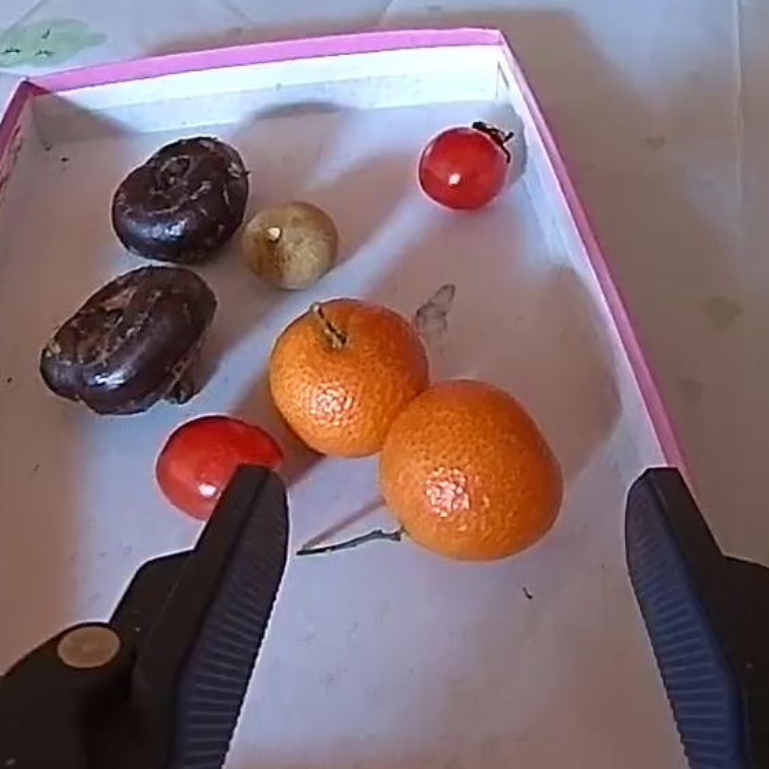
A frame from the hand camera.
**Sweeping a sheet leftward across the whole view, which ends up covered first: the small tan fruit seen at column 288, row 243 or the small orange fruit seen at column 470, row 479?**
the small orange fruit

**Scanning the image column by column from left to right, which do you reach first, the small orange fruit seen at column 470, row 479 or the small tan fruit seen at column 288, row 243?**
the small tan fruit

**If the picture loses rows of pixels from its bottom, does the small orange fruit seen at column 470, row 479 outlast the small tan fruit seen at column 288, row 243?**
no

